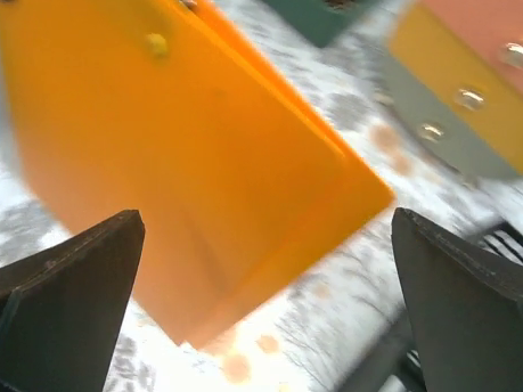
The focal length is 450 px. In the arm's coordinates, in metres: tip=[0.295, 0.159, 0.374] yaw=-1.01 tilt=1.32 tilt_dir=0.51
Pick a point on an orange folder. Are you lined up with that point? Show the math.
Orange folder: pixel (147, 108)
Spot straight below the gripper: (204, 325)
Error right in the image ≈ -0.046 m
Error up in the image ≈ 0.054 m
Image right, in the arm's axes = (cos(yaw), sin(yaw)) = (cos(-1.01), sin(-1.01)) = (0.532, -0.847)
Image up, in the arm's axes = (-sin(yaw), cos(yaw)) = (0.847, 0.532)
Move = error right × image right + error up × image up = -0.046 × (0.532, -0.847) + 0.054 × (0.847, 0.532) = (0.021, 0.068) m
New position = tip + move = (0.295, 0.159) + (0.021, 0.068) = (0.316, 0.227) m
Length of the move = √(0.021² + 0.068²) = 0.071 m
Lined up (within 0.02 m)? 0.071 ≥ 0.02, so no
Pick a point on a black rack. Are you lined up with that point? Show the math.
Black rack: pixel (382, 368)
Spot straight below the gripper: (204, 325)
Error right in the image ≈ 0.154 m
Error up in the image ≈ -0.041 m
Image right, in the arm's axes = (cos(yaw), sin(yaw)) = (cos(-1.01), sin(-1.01)) = (0.532, -0.847)
Image up, in the arm's axes = (-sin(yaw), cos(yaw)) = (0.847, 0.532)
Move = error right × image right + error up × image up = 0.154 × (0.532, -0.847) + (-0.041) × (0.847, 0.532) = (0.047, -0.152) m
New position = tip + move = (0.295, 0.159) + (0.047, -0.152) = (0.342, 0.007) m
Length of the move = √(0.047² + (-0.152)²) = 0.159 m
Lined up (within 0.02 m)? 0.159 ≥ 0.02, so no
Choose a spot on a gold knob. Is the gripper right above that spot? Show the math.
Gold knob: pixel (468, 99)
Spot straight below the gripper: (204, 325)
Error right in the image ≈ 0.246 m
Error up in the image ≈ 0.210 m
Image right, in the arm's axes = (cos(yaw), sin(yaw)) = (cos(-1.01), sin(-1.01)) = (0.532, -0.847)
Image up, in the arm's axes = (-sin(yaw), cos(yaw)) = (0.847, 0.532)
Move = error right × image right + error up × image up = 0.246 × (0.532, -0.847) + 0.210 × (0.847, 0.532) = (0.309, -0.097) m
New position = tip + move = (0.295, 0.159) + (0.309, -0.097) = (0.604, 0.062) m
Length of the move = √(0.309² + (-0.097)²) = 0.324 m
Lined up (within 0.02 m)? 0.324 ≥ 0.02, so no
